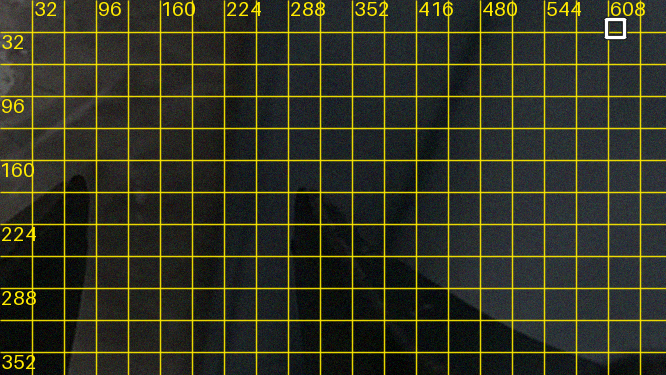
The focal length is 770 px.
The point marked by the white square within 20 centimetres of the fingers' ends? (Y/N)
Y
